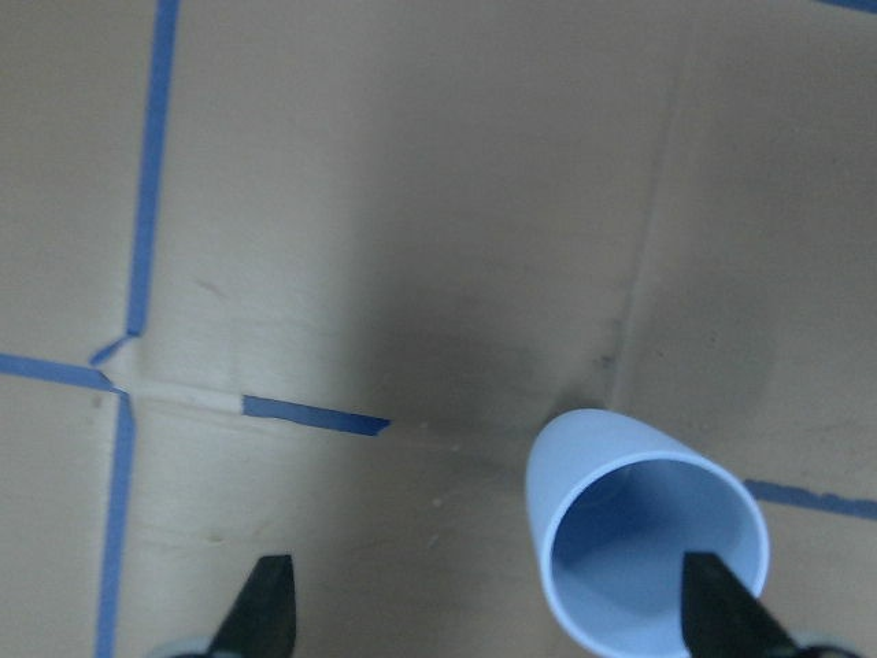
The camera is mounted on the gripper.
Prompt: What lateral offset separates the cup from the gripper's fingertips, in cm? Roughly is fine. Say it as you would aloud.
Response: Right: eight centimetres

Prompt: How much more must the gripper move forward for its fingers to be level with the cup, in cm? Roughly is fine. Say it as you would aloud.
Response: Fifteen centimetres

